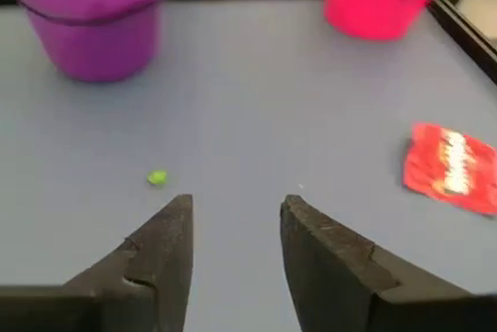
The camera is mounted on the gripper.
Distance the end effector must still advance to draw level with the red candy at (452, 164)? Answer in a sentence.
Depth-wise, along the approach, the red candy at (452, 164) lies in front of the fingers by 20.0 cm.
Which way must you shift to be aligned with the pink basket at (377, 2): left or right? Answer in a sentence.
For alignment with the pink basket at (377, 2), the direction of travel is right.
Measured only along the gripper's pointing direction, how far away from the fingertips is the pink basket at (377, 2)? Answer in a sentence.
Moving straight along its axis, the tool tip reaches the level of the pink basket at (377, 2) after 35.4 cm.
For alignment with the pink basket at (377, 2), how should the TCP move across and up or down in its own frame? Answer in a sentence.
The alignment correction needed for the pink basket at (377, 2) in the gripper's frame is 18.3 cm right and 5.6 cm up.
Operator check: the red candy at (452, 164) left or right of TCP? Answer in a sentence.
Relative to the end effector, the red candy at (452, 164) falls on the right.
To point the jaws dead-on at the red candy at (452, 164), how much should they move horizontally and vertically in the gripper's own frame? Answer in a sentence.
The alignment correction needed for the red candy at (452, 164) in the gripper's frame is 20.2 cm right and 7.4 cm down.
